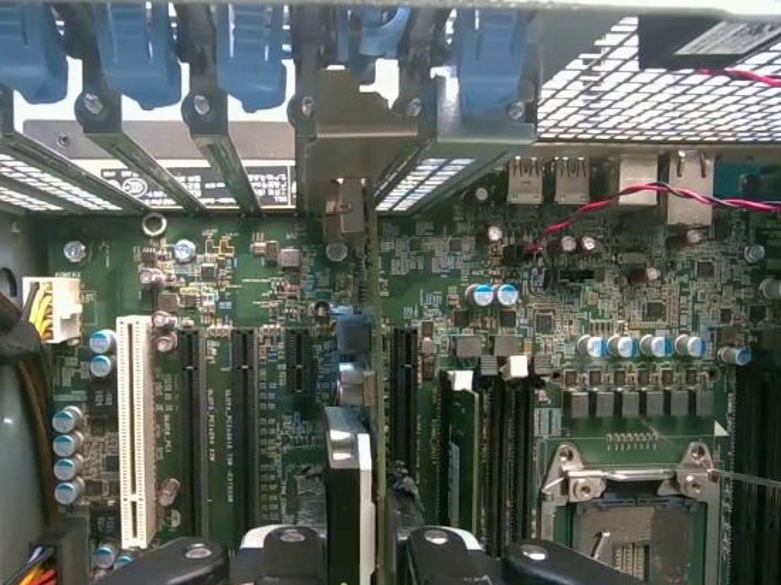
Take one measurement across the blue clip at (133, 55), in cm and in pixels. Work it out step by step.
Physical size ≈ 1.2 cm
Opposite edges: (101, 60), (173, 50)
Size in pixels = √((173 − 101)² + (60 − 50)²) = 73 px
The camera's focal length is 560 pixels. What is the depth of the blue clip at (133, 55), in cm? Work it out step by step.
Distance from the camera = focal length × physical size / size in pixels = 560 × 1.2 / 73 = 9.2 cm
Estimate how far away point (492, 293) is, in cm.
21.3
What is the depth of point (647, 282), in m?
0.221
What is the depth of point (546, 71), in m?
0.122
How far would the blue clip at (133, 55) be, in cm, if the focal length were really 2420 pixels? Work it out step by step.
Distance from the camera = focal length × physical size / size in pixels = 2420 × 1.2 / 73 = 39.8 cm
